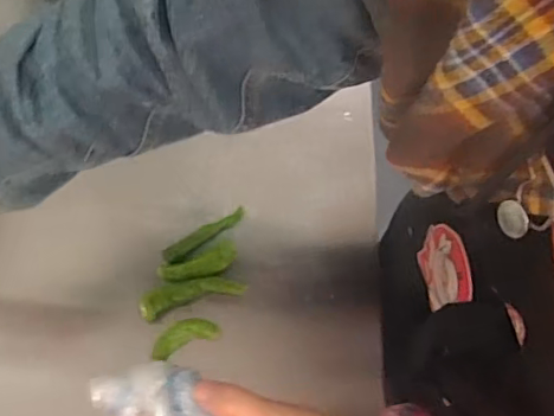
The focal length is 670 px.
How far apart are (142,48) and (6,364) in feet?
1.928

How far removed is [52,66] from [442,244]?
0.988 feet

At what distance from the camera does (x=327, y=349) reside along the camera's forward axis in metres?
0.943

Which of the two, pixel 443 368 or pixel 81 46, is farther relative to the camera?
pixel 443 368

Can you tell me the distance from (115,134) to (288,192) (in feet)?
1.906

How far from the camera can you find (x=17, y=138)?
39.8cm

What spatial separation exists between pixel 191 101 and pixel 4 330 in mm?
584

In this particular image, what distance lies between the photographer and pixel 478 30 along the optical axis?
0.673 feet

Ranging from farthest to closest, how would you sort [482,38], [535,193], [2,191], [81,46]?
[2,191]
[81,46]
[535,193]
[482,38]

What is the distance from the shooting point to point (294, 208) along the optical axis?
986 mm

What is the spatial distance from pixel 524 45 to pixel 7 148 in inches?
12.15

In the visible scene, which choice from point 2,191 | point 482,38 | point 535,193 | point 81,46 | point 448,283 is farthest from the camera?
point 448,283

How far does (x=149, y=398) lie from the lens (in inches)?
14.81

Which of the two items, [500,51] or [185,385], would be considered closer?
[500,51]

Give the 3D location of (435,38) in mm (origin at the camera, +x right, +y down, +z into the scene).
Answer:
(56, -60, 238)

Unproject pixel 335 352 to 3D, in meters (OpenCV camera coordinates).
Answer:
(0.081, 0.200, 0.940)

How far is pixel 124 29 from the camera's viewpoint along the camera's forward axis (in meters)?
0.357

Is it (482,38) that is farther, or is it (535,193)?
(535,193)

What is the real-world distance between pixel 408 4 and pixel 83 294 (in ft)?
2.383

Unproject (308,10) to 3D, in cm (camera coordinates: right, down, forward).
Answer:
(1.4, -8.8, 29.8)

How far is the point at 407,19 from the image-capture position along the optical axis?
23.6cm

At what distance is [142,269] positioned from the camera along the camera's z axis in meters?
0.935

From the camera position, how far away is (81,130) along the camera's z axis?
0.398 m
